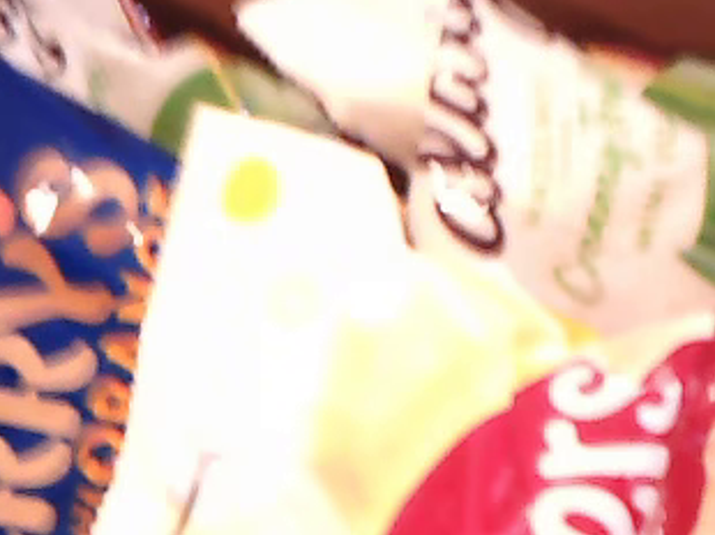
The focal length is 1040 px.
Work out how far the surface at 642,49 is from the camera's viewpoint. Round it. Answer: about 0.22 meters
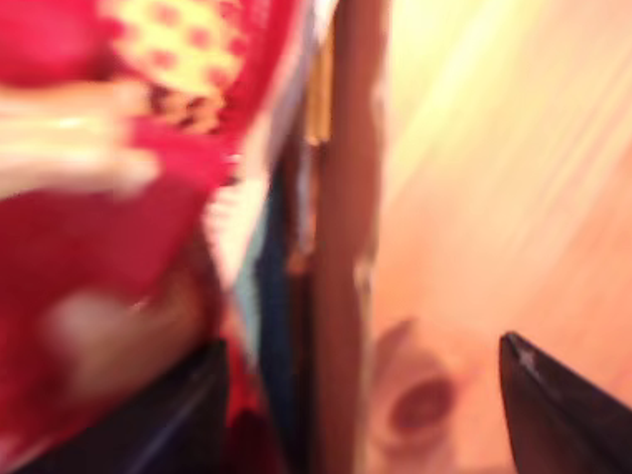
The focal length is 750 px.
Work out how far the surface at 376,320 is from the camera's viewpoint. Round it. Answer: about 0.17 meters
